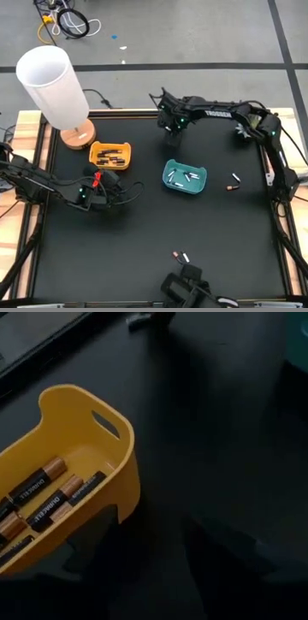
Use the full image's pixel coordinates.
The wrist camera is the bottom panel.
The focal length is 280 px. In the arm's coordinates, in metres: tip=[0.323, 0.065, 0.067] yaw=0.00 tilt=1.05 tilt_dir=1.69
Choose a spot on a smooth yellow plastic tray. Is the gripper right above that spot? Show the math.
Smooth yellow plastic tray: at (62, 432)
Spot straight below the gripper: (166, 573)
Offset right in the picture ≈ -0.071 m
Offset up in the picture ≈ 0.112 m
Picture right, in the arm's axes = (cos(yaw), sin(yaw)) = (cos(0.00), sin(0.00)) = (1.000, 0.000)
Picture up, in the arm's axes = (-sin(yaw), cos(yaw)) = (0.000, 1.000)
Move = offset right × picture right + offset up × picture up = -0.071 × (1.000, 0.000) + 0.112 × (0.000, 1.000) = (-0.071, 0.112) m
Goal = tip + move = (0.323, 0.065) + (-0.071, 0.112) = (0.252, 0.177) m
Distance to move = √((-0.071)² + 0.112²) = 0.133 m
Lined up (within 0.02 m)? 0.133 ≥ 0.02, so no
